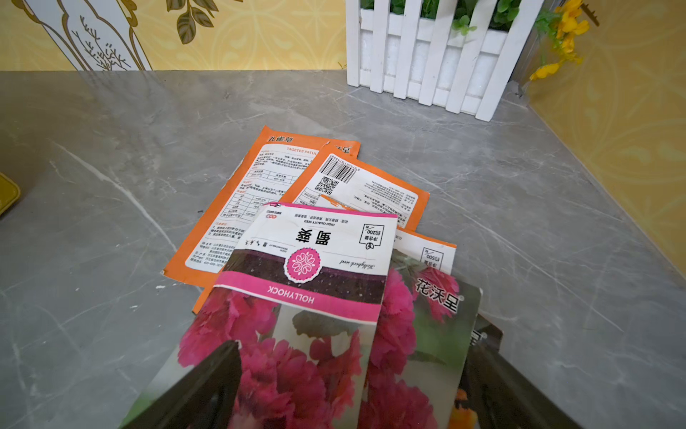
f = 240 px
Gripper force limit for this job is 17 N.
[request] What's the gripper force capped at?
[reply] It's capped at 17 N.
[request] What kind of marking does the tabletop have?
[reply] It's grey with thin, pale marble-like veins.
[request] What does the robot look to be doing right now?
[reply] It seems to be picking up or sorting packets from a pile.
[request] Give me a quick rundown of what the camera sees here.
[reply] A loose pile of printed seed packets lies on a grey marbled surface, some with pink flower photos and some with orange borders. Dark gripper fingers reach in from the bottom edge. Behind the pile are a small white picket-fence planter and a yellow patterned wall.
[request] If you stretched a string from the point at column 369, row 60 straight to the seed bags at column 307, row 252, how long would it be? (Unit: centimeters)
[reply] 27.3
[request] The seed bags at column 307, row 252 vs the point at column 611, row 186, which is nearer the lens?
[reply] seed bags at column 307, row 252
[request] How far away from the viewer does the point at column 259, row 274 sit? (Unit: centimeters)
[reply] 15.8
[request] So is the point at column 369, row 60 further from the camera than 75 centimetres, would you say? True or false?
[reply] false
